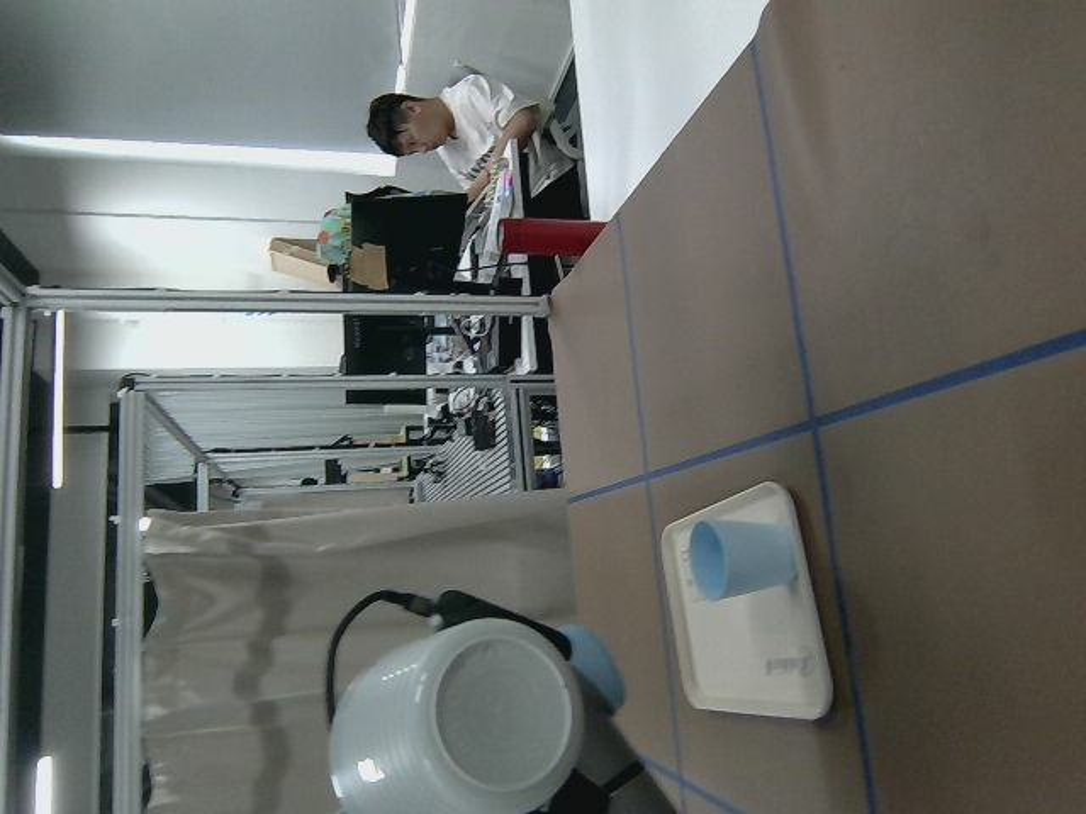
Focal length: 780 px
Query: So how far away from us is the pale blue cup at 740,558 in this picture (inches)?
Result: Approx. 28.3 inches.
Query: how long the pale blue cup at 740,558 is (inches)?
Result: Approx. 3.9 inches.
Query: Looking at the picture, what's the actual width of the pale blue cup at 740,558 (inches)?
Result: Approx. 2.6 inches.
